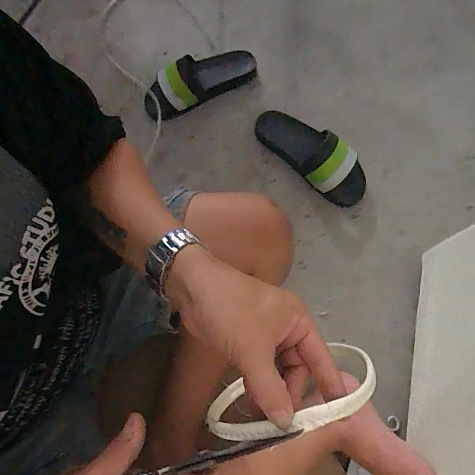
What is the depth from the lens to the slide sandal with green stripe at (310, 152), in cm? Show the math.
Opposite edges: (264, 112), (362, 198)
Physical span across the line of sight ~ 26.2 cm
Span in the image = sqrt((362 - 264)**2 + (198 - 112)**2) = 130 px
Focal length ~ 350 px
Depth = focal length * physical span / span in the image = 350 * 26.2 / 130 = 70.5 cm
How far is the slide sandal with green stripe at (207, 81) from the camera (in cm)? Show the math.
Opposite edges: (144, 104), (251, 53)
Physical span across the line of sight ~ 26.1 cm
Span in the image = sqrt((251 - 144)**2 + (104 - 53)**2) = 119 px
Depth = focal length * physical span / span in the image = 350 * 26.1 / 119 = 76.8 cm
